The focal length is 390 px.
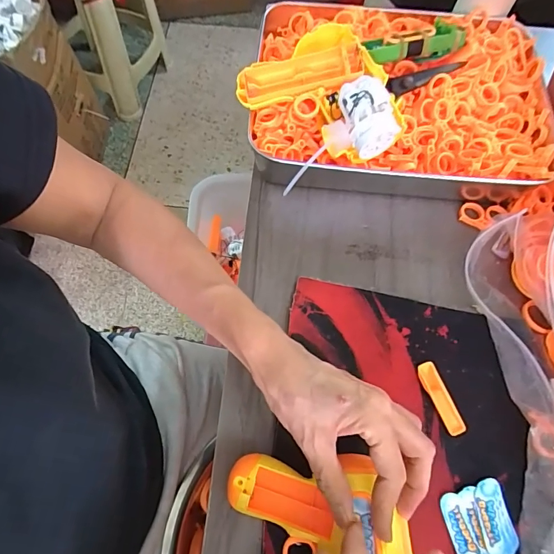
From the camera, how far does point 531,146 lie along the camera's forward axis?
436 millimetres

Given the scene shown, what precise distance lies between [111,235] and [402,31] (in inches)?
15.31

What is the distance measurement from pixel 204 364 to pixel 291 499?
9.61 inches

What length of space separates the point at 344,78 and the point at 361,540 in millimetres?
379

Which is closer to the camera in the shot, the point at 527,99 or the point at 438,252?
the point at 438,252

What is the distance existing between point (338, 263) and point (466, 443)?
19.5 centimetres

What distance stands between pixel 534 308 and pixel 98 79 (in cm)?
141.1

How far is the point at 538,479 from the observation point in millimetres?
316

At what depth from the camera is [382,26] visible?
1.526 ft

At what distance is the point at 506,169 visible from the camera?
0.417m

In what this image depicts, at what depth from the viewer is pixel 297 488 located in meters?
0.287

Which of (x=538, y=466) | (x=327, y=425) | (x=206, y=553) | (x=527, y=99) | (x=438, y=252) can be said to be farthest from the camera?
(x=527, y=99)

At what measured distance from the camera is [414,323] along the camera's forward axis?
0.382 metres

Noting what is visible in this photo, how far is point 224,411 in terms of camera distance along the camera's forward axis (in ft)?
1.089

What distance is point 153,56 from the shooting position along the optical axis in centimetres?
136.6

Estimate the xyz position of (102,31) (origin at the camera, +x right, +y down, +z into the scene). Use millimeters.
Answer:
(-528, -728, 1198)

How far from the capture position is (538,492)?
0.313 m

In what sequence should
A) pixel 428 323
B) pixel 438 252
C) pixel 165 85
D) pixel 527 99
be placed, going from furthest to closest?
pixel 165 85, pixel 527 99, pixel 438 252, pixel 428 323

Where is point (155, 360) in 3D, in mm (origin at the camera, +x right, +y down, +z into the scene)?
(-148, 101, 452)

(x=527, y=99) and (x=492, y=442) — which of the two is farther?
(x=527, y=99)

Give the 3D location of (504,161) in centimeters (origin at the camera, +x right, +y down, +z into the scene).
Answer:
(22.1, -11.1, 42.4)

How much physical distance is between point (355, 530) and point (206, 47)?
180.7cm

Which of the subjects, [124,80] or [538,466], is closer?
[538,466]
